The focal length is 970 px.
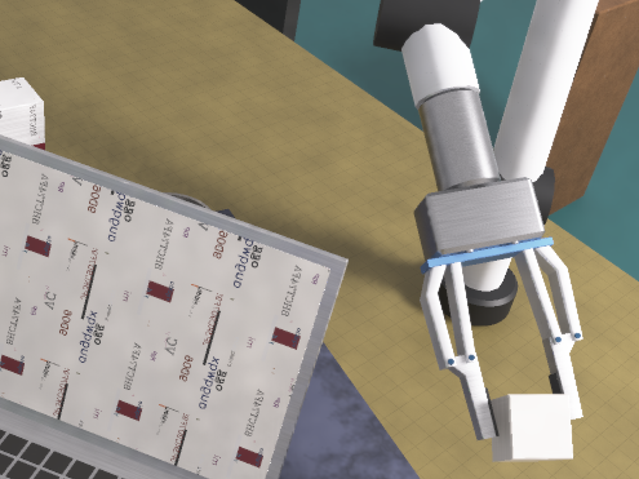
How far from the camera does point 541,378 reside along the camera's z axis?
2.967 ft

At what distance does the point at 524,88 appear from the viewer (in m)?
0.825

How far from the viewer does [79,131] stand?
1.087 metres

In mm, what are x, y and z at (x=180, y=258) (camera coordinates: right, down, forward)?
(-101, 14, 702)

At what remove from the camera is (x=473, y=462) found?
0.813m

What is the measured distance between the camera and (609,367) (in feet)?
3.058

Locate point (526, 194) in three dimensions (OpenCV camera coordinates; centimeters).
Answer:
(14.7, -3.2, 68.3)

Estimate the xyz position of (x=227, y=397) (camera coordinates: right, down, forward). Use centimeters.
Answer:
(-6.8, 11.7, 71.5)

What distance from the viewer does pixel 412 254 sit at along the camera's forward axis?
101.5 centimetres

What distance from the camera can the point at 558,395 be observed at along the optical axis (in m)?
0.647

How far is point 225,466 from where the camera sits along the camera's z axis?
72.7 cm

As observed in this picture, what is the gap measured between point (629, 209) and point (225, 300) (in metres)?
2.252

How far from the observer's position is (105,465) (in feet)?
2.418
